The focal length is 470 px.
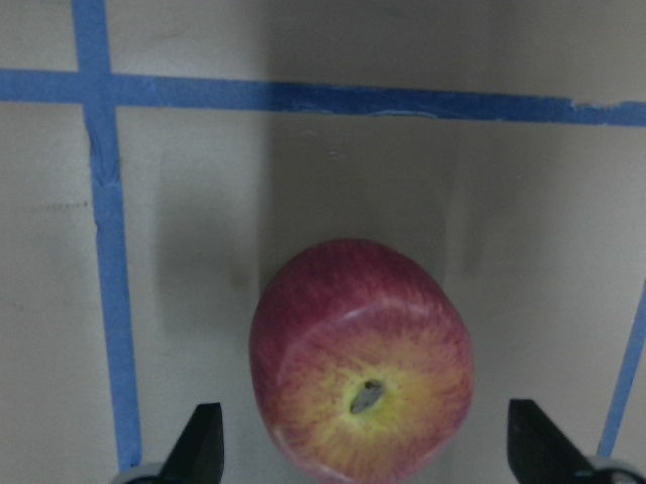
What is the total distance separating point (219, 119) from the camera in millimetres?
162

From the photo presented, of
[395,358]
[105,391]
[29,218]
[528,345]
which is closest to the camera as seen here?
[395,358]

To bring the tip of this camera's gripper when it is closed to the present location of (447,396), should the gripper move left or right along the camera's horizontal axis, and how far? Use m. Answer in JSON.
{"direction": "right", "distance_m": 0.024}

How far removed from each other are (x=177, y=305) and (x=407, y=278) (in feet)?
0.30

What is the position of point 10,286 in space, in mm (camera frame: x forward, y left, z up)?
(166, 112, -15)

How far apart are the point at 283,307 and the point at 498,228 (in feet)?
0.34

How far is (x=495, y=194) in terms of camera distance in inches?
7.50

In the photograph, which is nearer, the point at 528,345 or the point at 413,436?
the point at 413,436

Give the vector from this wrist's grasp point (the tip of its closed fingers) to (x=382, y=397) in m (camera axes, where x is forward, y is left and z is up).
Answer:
(-0.022, -0.004, 0.012)

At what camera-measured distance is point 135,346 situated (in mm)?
182

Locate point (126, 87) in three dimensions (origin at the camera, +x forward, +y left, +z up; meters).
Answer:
(0.153, 0.065, 0.051)

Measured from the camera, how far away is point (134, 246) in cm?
17.0

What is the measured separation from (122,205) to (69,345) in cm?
5.9

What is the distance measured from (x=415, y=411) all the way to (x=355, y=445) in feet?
0.07

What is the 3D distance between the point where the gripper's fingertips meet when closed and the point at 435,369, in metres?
0.04

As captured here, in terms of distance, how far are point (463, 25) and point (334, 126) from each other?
5.8 centimetres

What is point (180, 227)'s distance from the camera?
171mm

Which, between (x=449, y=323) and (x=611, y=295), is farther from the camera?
(x=611, y=295)

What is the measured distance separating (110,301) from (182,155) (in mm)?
62

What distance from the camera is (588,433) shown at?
24.6 centimetres

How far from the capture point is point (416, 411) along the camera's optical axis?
140 millimetres

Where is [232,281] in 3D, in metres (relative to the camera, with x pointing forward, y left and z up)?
(0.182, 0.036, -0.015)

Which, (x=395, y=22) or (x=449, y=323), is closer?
(x=449, y=323)

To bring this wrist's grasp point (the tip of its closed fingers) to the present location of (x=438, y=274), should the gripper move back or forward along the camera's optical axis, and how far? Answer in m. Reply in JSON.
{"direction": "forward", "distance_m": 0.037}

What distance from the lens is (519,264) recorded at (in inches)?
8.01

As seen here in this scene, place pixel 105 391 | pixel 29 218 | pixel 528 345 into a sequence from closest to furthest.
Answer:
pixel 29 218, pixel 105 391, pixel 528 345

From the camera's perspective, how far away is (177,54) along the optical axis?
153 mm
